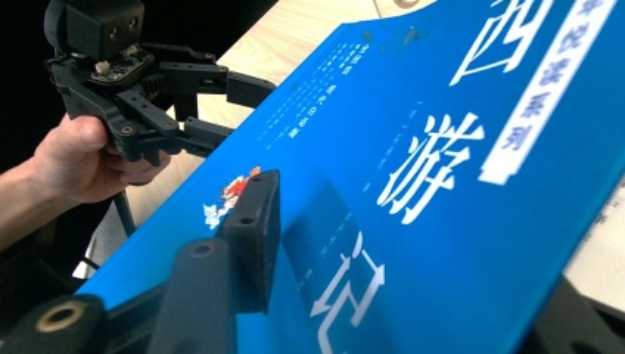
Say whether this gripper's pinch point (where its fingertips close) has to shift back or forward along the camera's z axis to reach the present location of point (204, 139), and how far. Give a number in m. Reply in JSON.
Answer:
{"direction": "forward", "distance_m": 0.079}

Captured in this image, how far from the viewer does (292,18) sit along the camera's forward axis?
432 mm

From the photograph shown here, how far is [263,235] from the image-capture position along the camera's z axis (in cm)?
7.4

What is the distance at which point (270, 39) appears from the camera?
43.2cm

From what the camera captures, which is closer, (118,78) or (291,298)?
(291,298)

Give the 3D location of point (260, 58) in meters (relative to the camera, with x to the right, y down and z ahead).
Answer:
(-0.067, -0.157, 0.419)

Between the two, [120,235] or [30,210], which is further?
[120,235]

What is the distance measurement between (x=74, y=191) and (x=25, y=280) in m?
0.189

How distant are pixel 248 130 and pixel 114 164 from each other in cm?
13.2

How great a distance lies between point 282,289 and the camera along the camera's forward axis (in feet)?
0.289

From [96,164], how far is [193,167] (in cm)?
12.6

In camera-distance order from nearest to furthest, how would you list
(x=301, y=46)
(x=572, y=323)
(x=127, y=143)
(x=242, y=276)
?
(x=572, y=323)
(x=242, y=276)
(x=127, y=143)
(x=301, y=46)

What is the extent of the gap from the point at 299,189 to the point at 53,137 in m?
0.188

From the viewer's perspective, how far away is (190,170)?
0.362 metres

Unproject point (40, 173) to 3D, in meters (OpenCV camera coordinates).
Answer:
(-0.199, -0.003, 0.234)

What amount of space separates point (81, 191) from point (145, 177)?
4.9 centimetres

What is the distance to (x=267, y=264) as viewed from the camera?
0.256 feet

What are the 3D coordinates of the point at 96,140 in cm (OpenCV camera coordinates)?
(-13.0, -2.2, 19.2)

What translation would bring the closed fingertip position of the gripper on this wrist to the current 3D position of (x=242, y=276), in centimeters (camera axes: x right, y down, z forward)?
(-2.5, 1.5, -3.9)

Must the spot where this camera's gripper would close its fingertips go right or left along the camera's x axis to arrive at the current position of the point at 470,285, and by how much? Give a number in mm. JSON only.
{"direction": "right", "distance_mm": 18}

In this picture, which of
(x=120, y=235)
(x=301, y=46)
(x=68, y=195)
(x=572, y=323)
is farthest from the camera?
(x=120, y=235)

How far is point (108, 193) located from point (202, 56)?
0.140 metres

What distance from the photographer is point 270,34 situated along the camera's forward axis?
43.9 cm

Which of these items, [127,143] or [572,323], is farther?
[127,143]

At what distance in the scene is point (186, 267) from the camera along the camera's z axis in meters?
0.062

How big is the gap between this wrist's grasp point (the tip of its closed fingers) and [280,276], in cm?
3.4

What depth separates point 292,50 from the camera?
1.274 ft
